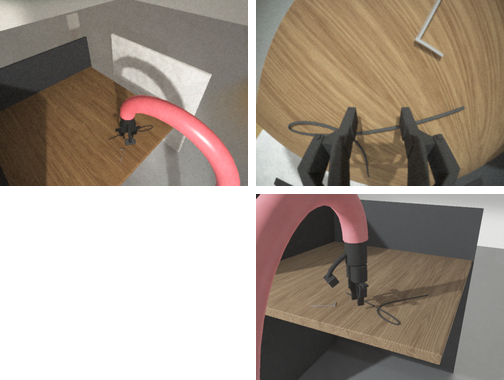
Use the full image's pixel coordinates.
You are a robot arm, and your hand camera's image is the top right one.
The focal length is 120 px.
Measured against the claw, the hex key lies right.
